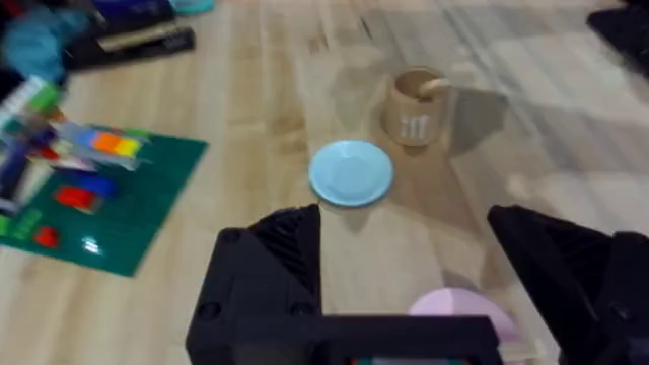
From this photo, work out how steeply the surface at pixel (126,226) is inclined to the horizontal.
about 2°

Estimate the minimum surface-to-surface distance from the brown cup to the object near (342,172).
about 2.0 centimetres

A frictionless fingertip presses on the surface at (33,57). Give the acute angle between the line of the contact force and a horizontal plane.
about 72°

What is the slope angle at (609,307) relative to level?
about 30°

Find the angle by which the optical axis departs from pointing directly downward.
about 37°

